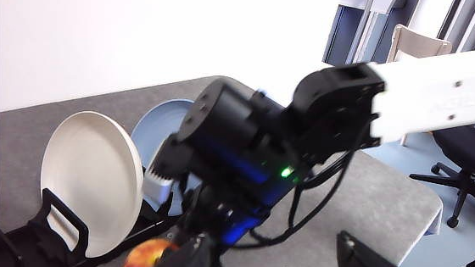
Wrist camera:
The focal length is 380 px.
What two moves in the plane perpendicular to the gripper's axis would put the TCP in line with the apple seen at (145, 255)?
left: 12.5 centimeters, then down: 14.2 centimeters
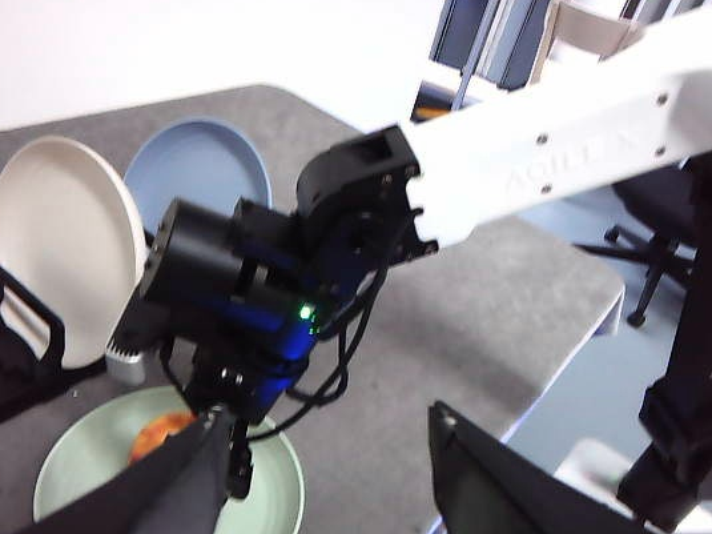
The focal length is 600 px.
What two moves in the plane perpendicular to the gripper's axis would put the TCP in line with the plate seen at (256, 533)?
left: 5.7 centimeters, then down: 26.4 centimeters
